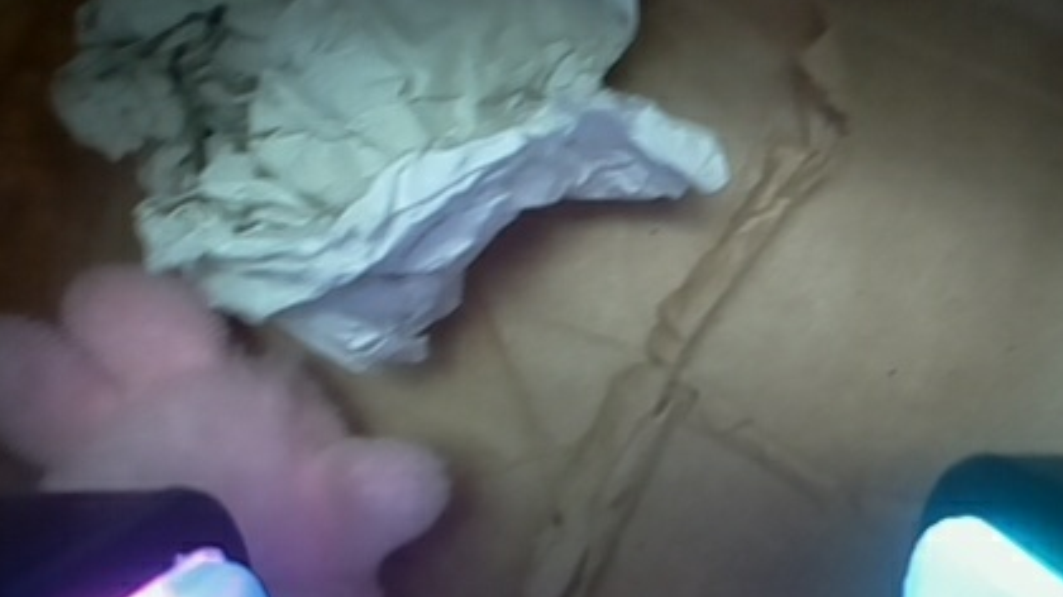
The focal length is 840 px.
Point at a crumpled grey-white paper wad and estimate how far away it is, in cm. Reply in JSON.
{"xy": [373, 87], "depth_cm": 8.1}
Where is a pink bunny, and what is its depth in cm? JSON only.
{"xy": [259, 441], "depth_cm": 9.7}
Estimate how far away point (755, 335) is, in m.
0.114
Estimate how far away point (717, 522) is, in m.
0.114
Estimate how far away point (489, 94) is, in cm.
8.5
